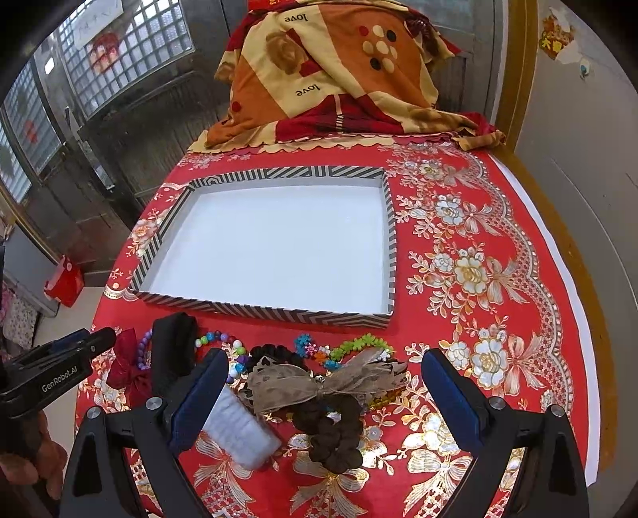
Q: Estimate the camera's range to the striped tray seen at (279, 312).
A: Estimated at 22.3 centimeters.
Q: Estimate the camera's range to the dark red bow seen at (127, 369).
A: Estimated at 21.2 centimeters.
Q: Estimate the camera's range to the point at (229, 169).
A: Estimated at 43.3 centimeters.
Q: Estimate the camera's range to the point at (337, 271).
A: Estimated at 27.4 centimeters.
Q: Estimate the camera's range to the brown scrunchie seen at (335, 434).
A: Estimated at 17.3 centimeters.
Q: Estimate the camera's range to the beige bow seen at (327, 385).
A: Estimated at 17.8 centimeters.
